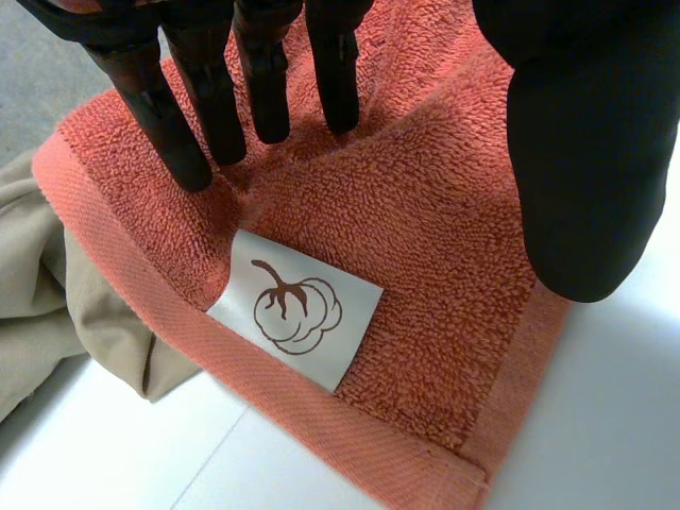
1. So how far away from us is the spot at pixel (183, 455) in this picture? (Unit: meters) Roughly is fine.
Maybe 0.15 m.
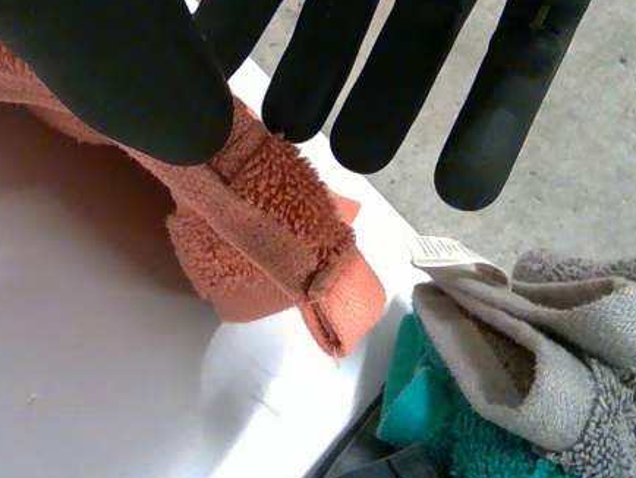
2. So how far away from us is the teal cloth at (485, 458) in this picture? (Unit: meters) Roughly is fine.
Maybe 0.18 m.
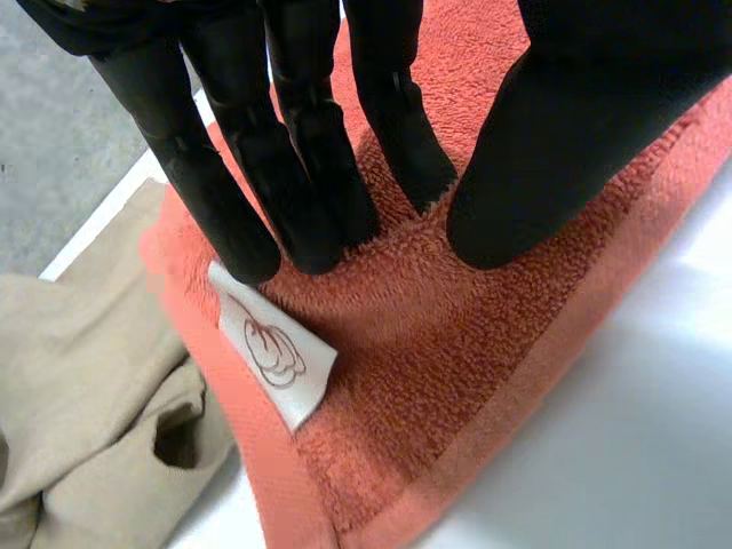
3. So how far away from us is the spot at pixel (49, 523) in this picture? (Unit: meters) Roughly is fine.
Maybe 0.18 m.
